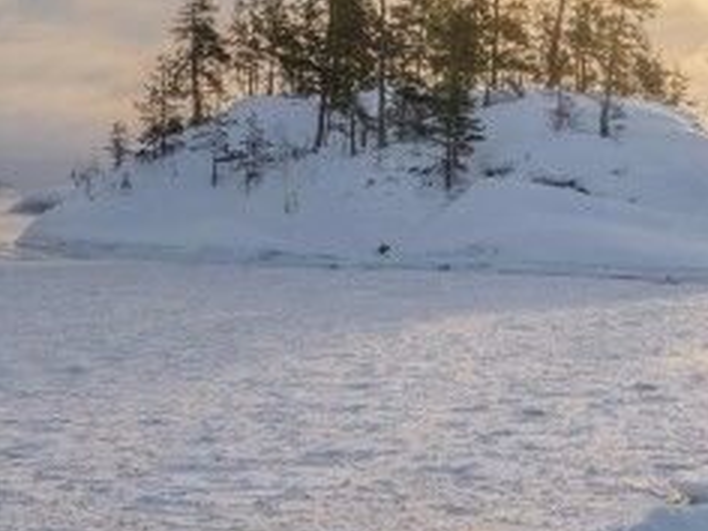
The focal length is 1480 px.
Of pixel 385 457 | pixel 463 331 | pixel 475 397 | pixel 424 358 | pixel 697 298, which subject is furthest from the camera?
pixel 697 298

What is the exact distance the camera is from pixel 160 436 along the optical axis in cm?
1623

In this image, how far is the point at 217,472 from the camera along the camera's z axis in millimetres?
14247

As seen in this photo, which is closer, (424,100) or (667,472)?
(667,472)

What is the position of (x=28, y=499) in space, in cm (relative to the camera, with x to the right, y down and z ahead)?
(-282, 202, 1287)

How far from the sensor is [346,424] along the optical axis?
17233mm

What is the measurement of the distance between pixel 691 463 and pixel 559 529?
3.35m

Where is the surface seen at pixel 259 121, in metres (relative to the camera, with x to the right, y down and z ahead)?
(-5.03, -7.67, 78.97)

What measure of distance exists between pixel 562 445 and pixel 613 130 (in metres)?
59.3

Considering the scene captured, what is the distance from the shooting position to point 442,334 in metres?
29.4

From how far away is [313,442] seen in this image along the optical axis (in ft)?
52.4

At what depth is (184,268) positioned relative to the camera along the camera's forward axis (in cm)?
5409

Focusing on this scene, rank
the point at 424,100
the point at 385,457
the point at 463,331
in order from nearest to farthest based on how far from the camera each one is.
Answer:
the point at 385,457
the point at 463,331
the point at 424,100

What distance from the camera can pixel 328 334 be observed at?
28.6m

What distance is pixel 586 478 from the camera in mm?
14186

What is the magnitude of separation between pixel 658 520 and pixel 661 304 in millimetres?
28871

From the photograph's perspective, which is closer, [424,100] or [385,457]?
[385,457]

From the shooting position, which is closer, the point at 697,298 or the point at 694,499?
the point at 694,499

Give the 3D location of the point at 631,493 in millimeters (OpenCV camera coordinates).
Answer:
(2527, 2074, 13513)

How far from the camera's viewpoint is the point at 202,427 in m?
16.9

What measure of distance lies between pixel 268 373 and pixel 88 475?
827 centimetres

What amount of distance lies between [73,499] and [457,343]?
15.4 meters

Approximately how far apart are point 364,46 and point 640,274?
27.5 meters
